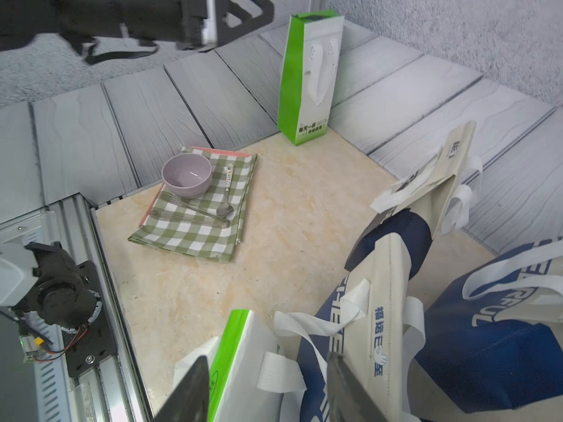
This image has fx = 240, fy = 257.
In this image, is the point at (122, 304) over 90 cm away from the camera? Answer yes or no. no
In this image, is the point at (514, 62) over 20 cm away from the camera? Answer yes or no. yes
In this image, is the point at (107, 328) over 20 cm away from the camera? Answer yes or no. yes
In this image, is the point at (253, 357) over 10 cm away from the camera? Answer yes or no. yes
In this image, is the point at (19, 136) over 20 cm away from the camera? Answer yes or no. yes
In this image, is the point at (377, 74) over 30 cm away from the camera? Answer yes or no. yes
